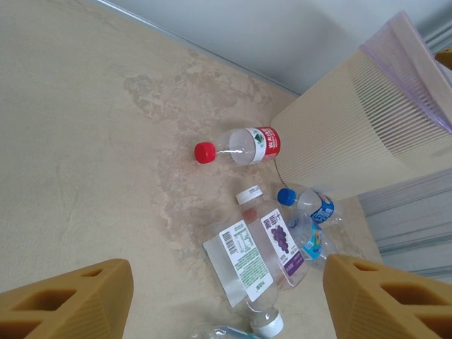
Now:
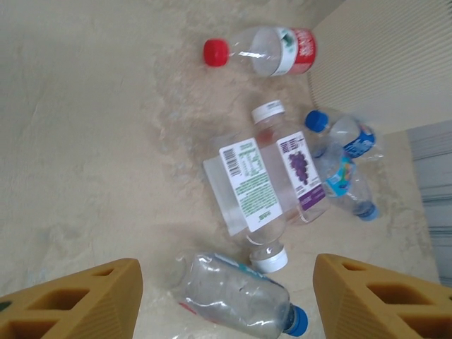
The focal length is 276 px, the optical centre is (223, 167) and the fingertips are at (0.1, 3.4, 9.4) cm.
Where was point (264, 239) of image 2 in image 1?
[263, 307]
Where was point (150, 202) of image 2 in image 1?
[164, 285]
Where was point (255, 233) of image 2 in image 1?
[255, 302]
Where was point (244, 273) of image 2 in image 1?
out of view
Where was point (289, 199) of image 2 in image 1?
[276, 266]
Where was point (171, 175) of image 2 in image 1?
[180, 259]
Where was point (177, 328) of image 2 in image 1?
out of view
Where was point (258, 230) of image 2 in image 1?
[257, 299]
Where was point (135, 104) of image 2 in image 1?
[146, 201]
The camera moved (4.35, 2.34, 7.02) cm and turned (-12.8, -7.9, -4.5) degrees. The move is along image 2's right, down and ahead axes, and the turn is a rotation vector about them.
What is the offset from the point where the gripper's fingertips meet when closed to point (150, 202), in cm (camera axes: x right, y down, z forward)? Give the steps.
In image 1: (164, 285)
Lens distortion: small
Without the rotation = (164, 285) rotated by (12.8, 7.9, 4.5) degrees = (199, 213)
Shift in x = 199 - 150 = 49 px
Pixels from centre = 199 - 223 = -24 px
Depth = (focal length · move right - pixels from centre · move ahead) / shift = (276 · 4.35 - (-24) · 7.02) / 49 = (1200.6 - (-168.48)) / 49 = 1369.08 / 49 = 27.9 cm
Right of the camera = (x - centre x) · depth / focal length = (150 - 223) · 27.9 / 276 = -7.4 cm
Down from the camera = (y - centre y) · depth / focal length = (202 - 167) · 27.9 / 276 = 3.5 cm
Offset = (right, down, depth) - fingertips = (-7.4, 3.5, 27.9) - (0.1, 3.4, 9.4) = (-7.5, 0.1, 18.5) cm
Between the fingers? no
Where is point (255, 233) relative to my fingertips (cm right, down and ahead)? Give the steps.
In image 1: (255, 302)
Lens distortion: small
Without the rotation = (255, 302) rotated by (12.8, 7.9, 4.5) degrees = (283, 237)
Shift in x = 283 - 255 = 28 px
Pixels from centre = 283 - 223 = 60 px
Depth = (focal length · move right - pixels from centre · move ahead) / shift = (276 · 4.35 - 60 · 7.02) / 28 = (1200.6 - 421.2) / 28 = 779.4 / 28 = 27.8 cm
Right of the camera = (x - centre x) · depth / focal length = (255 - 223) · 27.8 / 276 = 3.2 cm
Down from the camera = (y - centre y) · depth / focal length = (233 - 167) · 27.8 / 276 = 6.6 cm
Offset = (right, down, depth) - fingertips = (3.2, 6.6, 27.8) - (0.1, 3.4, 9.4) = (3.1, 3.2, 18.4) cm
Between the fingers? no
